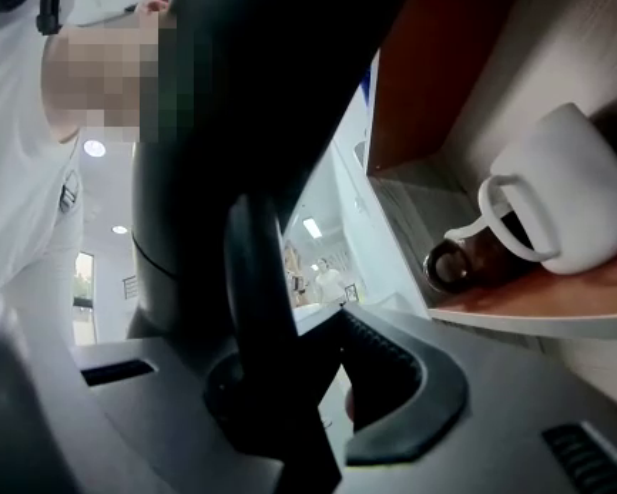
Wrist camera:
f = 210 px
The vector from the surface at <515, 145> to the surface at <448, 50> has a length of 11.1 cm.
Behind the surface at <533, 171>, at a greater camera distance, sits the surface at <452, 316>, by 10.2 cm.
The z-distance from the camera to the surface at <496, 121> is 15.0 cm.
From the viewpoint of this photo, the surface at <515, 145> is 8.4 cm away.
Relative to the camera, the surface at <448, 50> sits at a depth of 10.9 cm.
The distance from the camera to the surface at <525, 165> is 8.0 cm.
